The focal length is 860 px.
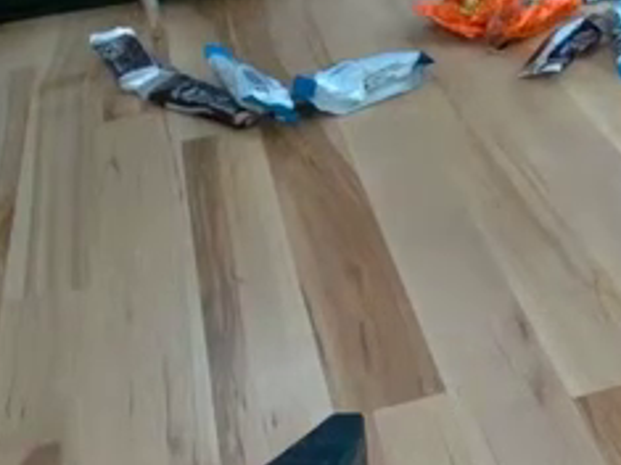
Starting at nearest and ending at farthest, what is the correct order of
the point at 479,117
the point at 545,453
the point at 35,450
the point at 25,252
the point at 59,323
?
the point at 545,453
the point at 35,450
the point at 59,323
the point at 25,252
the point at 479,117

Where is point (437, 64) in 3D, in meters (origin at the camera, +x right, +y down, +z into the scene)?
(0.081, -0.105, 0.541)

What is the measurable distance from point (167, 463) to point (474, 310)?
13.8 cm

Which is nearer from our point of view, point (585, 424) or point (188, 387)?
point (585, 424)

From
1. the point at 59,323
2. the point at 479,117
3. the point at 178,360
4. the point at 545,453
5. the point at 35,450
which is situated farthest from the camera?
the point at 479,117

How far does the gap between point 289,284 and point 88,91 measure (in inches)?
9.74

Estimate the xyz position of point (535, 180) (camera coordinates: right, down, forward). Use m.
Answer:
(0.115, -0.026, 0.428)

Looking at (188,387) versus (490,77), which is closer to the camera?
(188,387)

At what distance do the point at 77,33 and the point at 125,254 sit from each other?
27.6 centimetres

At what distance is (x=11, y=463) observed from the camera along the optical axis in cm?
33.1

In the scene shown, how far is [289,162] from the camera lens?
472 millimetres

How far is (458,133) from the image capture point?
1.550ft

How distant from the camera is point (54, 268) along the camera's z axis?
42.5cm

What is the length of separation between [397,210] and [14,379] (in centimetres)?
18.7

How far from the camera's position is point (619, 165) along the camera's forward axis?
429 millimetres

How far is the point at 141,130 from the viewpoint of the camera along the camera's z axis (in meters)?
0.522

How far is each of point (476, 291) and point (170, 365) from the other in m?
0.133

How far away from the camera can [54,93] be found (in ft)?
1.882

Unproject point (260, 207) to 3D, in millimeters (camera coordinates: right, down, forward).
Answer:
(-23, -12, 442)

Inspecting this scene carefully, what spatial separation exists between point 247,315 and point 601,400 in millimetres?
155

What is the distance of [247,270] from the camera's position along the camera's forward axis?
1.319 ft

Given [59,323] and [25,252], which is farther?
[25,252]

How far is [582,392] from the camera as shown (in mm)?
313
